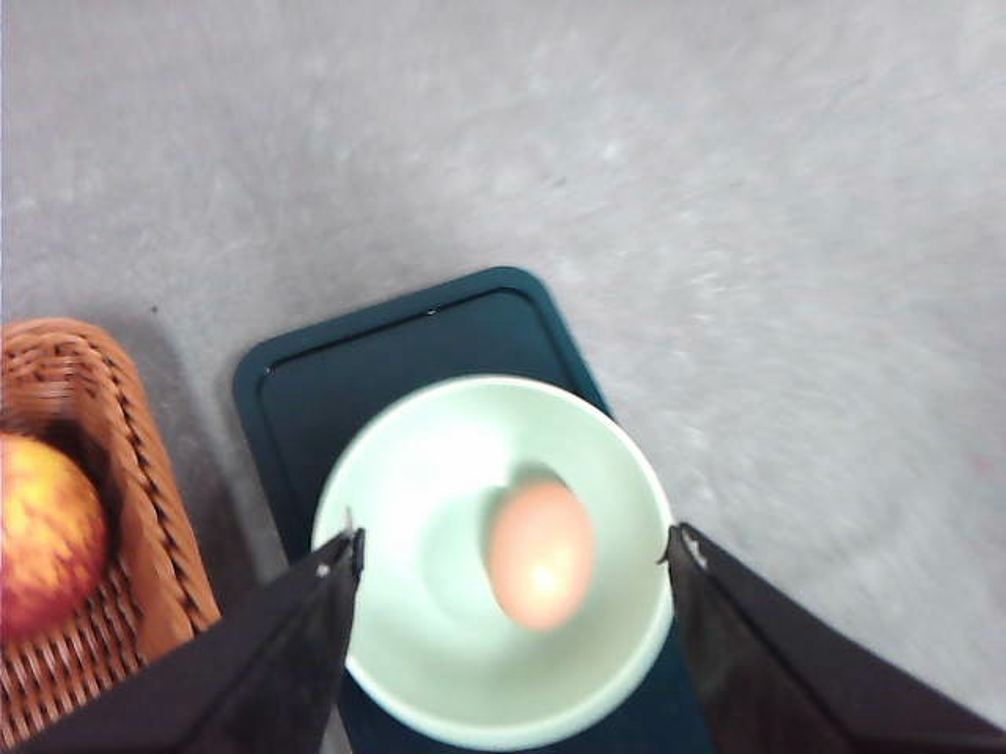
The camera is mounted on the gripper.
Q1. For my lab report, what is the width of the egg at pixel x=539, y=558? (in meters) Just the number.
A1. 0.049

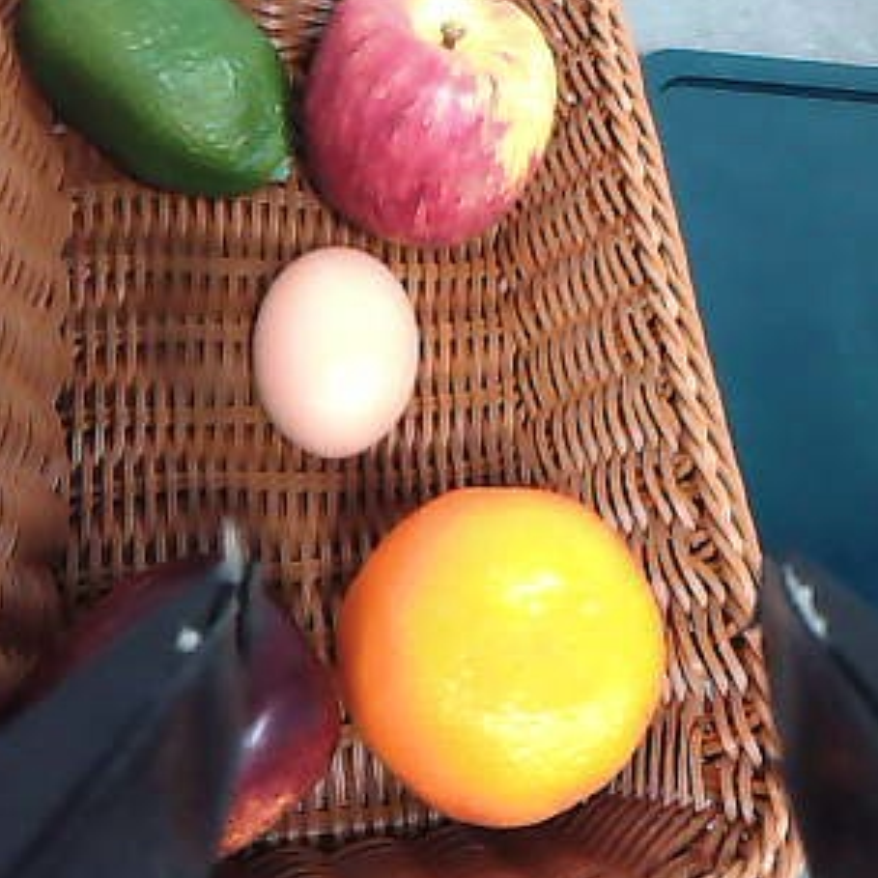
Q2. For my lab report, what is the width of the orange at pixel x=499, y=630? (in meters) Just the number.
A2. 0.074

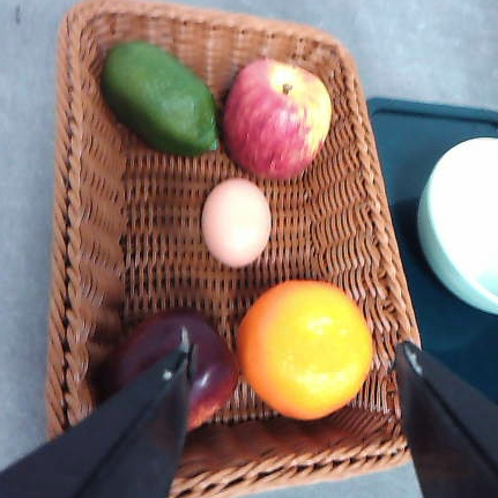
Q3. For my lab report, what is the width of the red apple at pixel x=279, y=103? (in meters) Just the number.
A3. 0.067

